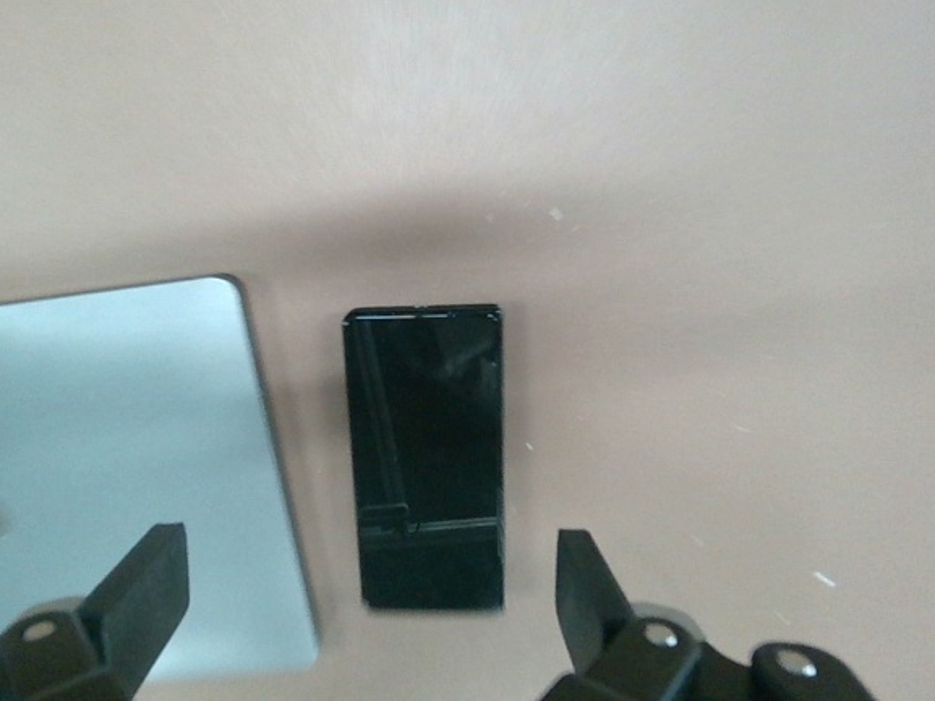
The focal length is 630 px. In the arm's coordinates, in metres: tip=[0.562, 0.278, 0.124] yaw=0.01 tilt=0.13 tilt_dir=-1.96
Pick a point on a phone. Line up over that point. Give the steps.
Phone: pixel (422, 365)
Spot straight below the gripper: (406, 385)
Error right in the picture ≈ 0.006 m
Error up in the picture ≈ 0.010 m
Picture right, in the arm's axes = (cos(yaw), sin(yaw)) = (cos(0.01), sin(0.01)) = (1.000, 0.010)
Picture up, in the arm's axes = (-sin(yaw), cos(yaw)) = (-0.010, 1.000)
Move = error right × picture right + error up × picture up = 0.006 × (1.000, 0.010) + 0.010 × (-0.010, 1.000) = (0.006, 0.010) m
Goal = tip + move = (0.562, 0.278) + (0.006, 0.010) = (0.568, 0.288) m
Length of the move = √(0.006² + 0.010²) = 0.012 m
Already lined up (within 0.02 m)? 0.012 < 0.02, so yes
